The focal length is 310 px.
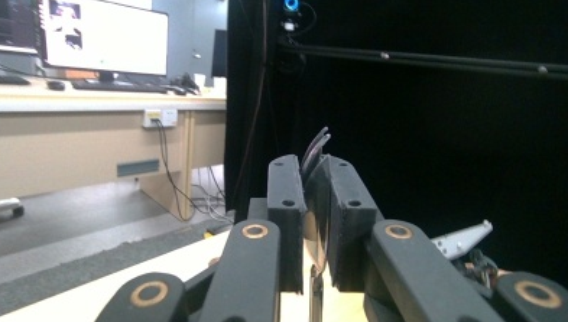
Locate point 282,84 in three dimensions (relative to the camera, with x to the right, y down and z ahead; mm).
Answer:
(-8, -390, 1605)

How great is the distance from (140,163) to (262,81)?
0.731m

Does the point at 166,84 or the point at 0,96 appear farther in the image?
the point at 166,84

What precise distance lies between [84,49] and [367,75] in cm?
137.6

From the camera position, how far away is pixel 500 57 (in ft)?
3.260

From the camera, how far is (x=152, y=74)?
1814 mm

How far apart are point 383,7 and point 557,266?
106.3 cm

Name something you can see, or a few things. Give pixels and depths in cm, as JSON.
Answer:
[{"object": "monitor", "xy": [103, 35], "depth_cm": 157.6}]

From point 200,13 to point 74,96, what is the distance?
4087mm

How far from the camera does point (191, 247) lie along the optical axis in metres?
0.602

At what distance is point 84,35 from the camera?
151.8 cm

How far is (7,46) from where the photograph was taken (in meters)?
1.346

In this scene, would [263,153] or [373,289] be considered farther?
[263,153]

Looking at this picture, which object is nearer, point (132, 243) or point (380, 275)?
point (380, 275)

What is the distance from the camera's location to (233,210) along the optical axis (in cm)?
187.1

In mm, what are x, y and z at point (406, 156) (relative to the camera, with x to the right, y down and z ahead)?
(491, -17, 1267)

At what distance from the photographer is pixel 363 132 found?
54.73 inches

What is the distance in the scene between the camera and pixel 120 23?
5.311ft
